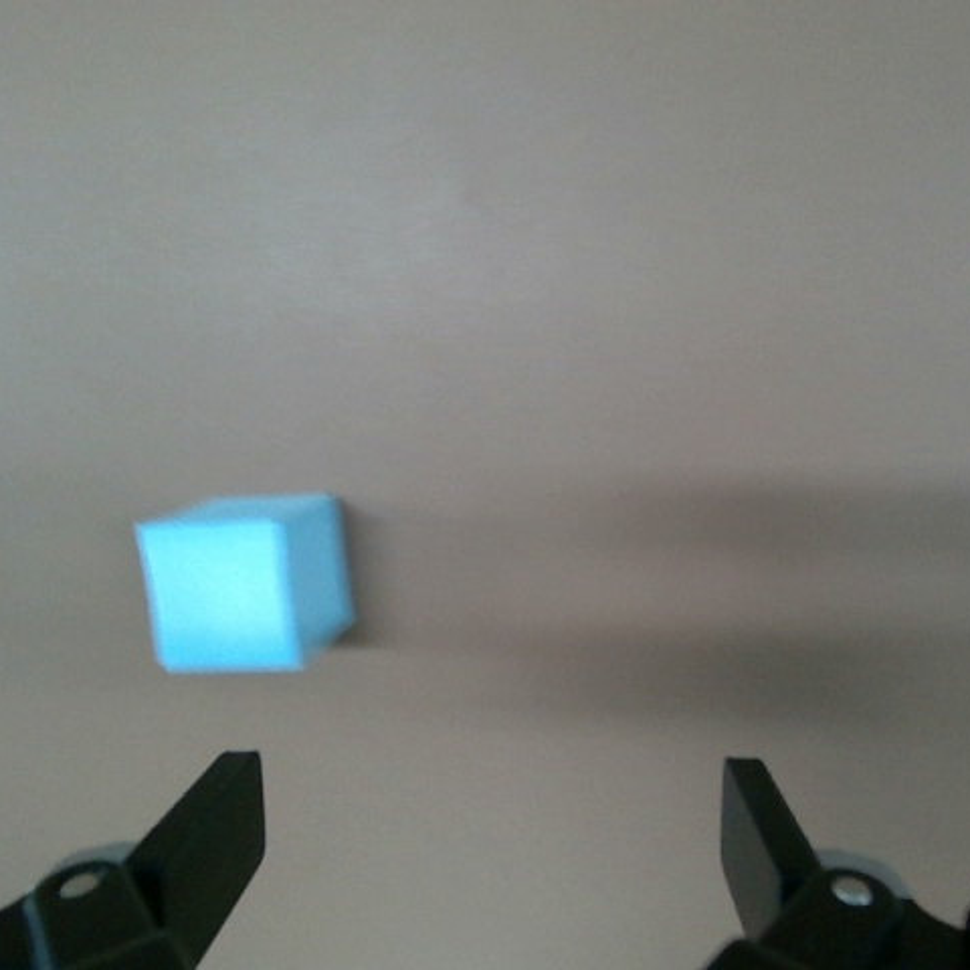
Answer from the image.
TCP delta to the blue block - Left: 11 cm, then up: 1 cm, then forward: 14 cm.
